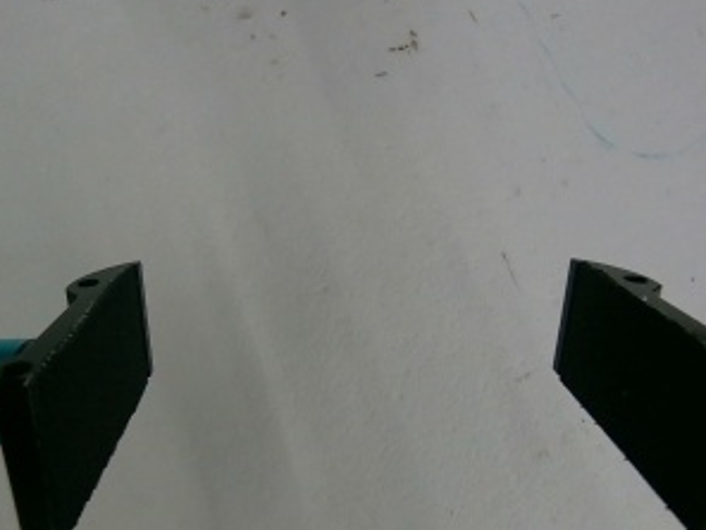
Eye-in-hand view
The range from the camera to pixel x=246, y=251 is 17.9 cm.
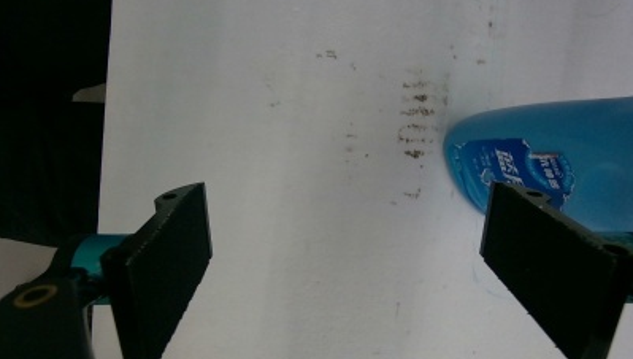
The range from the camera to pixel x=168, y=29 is 25.2 cm.
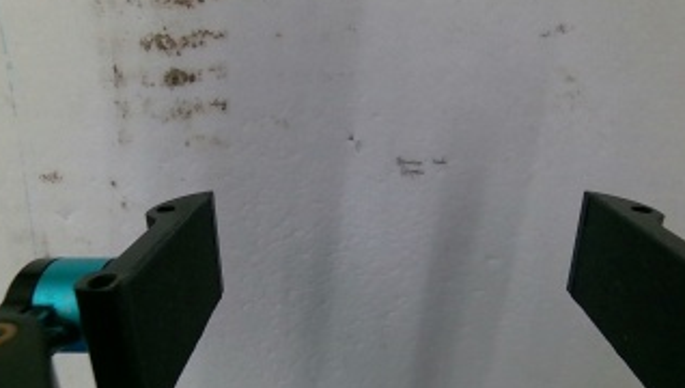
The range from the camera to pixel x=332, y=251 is 15.9 cm.
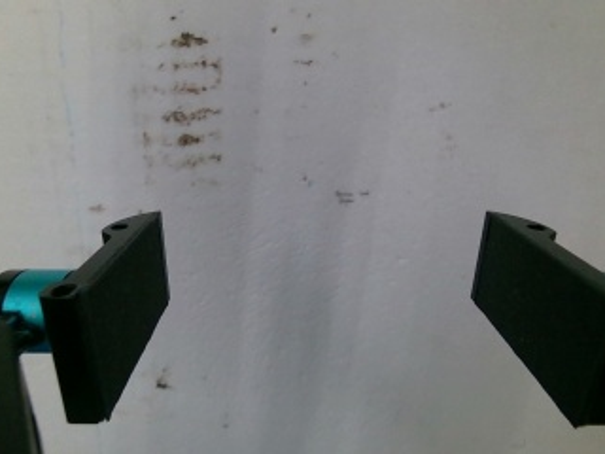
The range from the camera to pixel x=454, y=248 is 20.2 cm.
